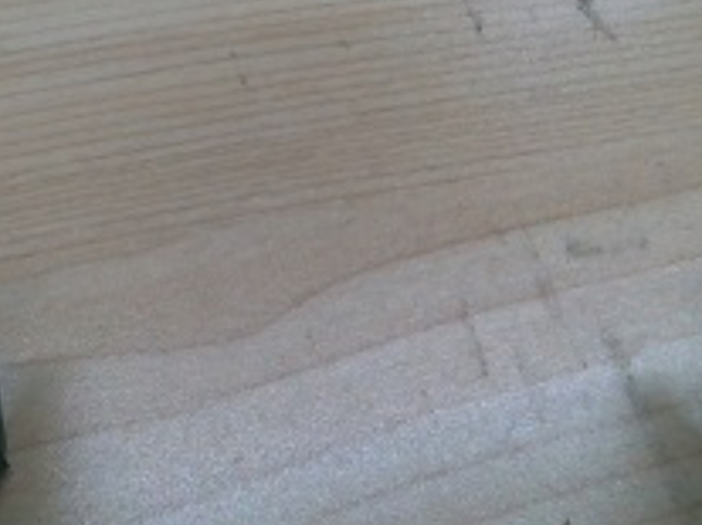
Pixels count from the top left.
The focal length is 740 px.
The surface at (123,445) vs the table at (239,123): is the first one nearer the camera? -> yep
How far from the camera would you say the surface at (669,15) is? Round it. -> 5 in
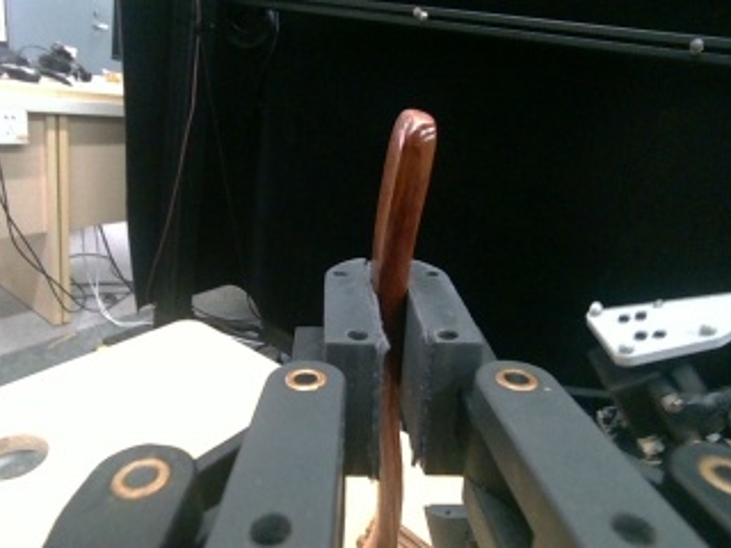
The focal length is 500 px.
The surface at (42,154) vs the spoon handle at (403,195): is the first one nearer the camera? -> nope
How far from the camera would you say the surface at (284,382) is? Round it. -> 3 in
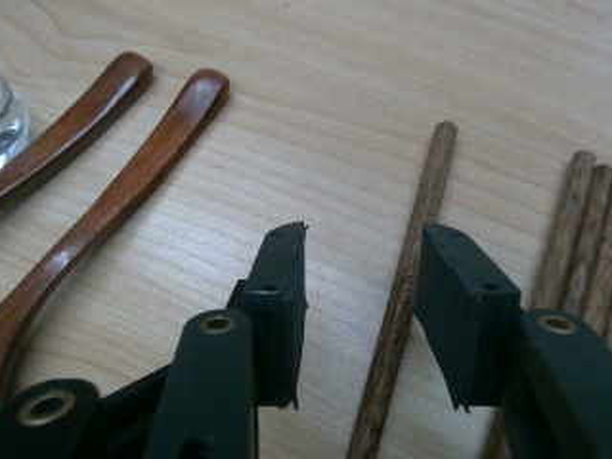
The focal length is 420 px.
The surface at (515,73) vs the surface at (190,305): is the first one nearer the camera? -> nope
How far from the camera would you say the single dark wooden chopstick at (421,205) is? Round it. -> 5 in
